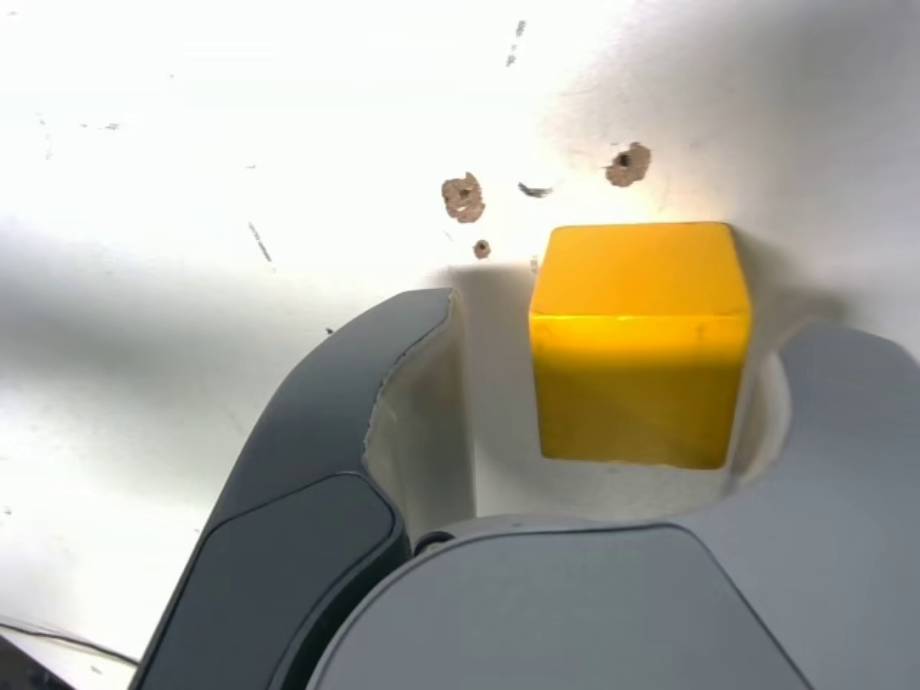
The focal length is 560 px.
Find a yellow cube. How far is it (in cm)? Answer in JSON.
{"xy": [638, 339], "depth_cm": 9.9}
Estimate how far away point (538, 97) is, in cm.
12.1
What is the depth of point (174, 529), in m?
0.289
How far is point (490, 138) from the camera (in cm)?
12.9
